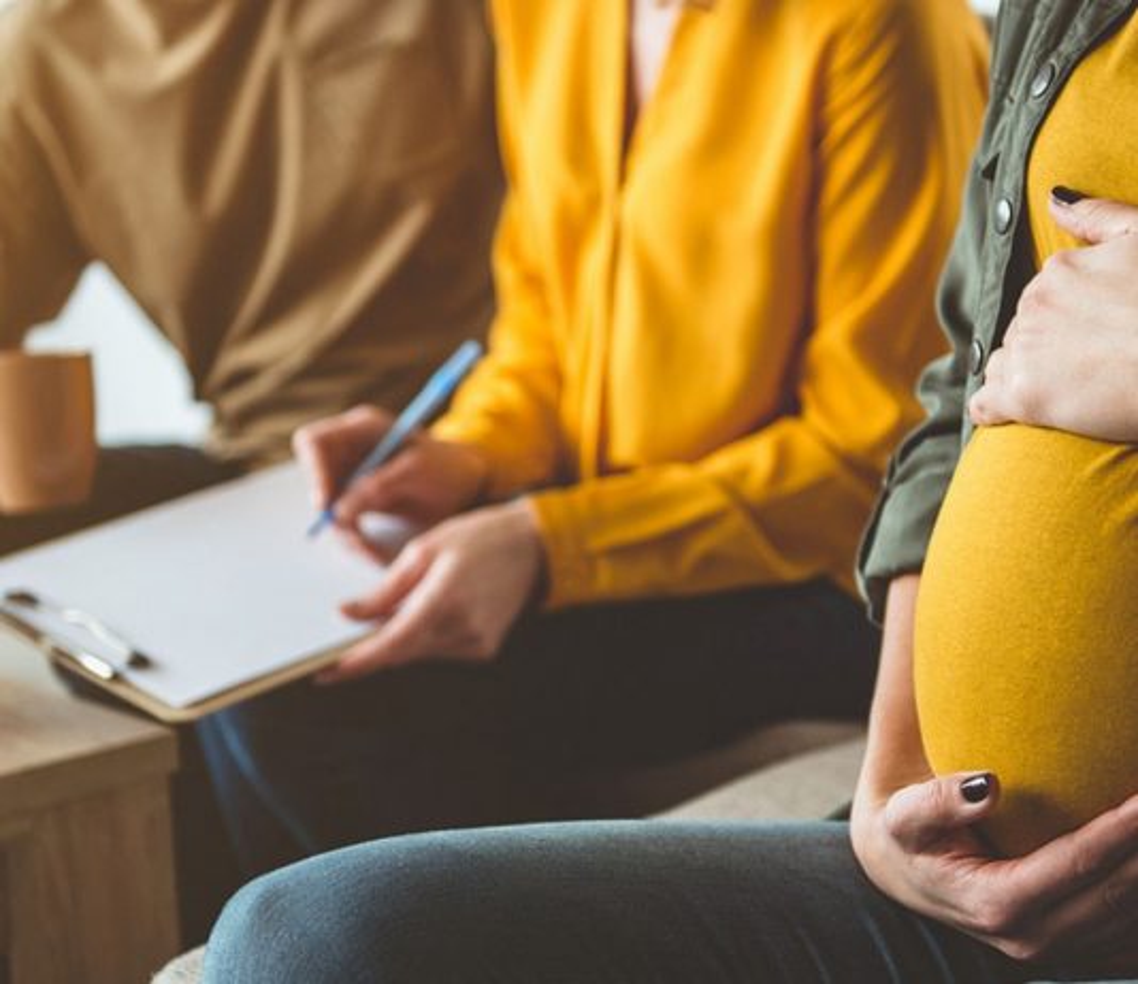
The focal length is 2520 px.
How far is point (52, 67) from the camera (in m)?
1.643
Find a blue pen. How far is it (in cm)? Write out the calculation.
Pixel: (408, 422)
Endpoints: (310, 535), (478, 343)
Size in pixels = √((478 − 310)² + (535 − 343)²) = 255 px
Real size ≈ 14.0 cm
Distance from the camera = focal length × real size ÷ size in pixels = 2520 × 14.0 ÷ 255 = 138.4 cm
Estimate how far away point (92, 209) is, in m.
1.670
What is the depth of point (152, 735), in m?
1.195
